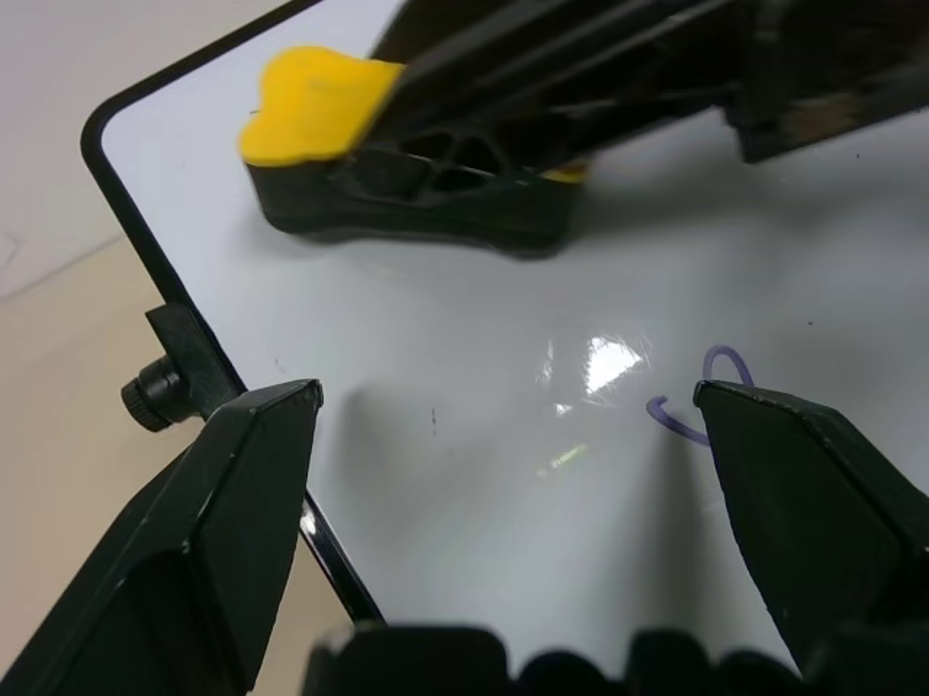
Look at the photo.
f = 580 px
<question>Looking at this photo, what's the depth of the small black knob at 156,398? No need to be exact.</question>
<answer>Close to 4 inches.</answer>
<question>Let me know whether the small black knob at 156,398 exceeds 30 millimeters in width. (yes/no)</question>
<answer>No.</answer>
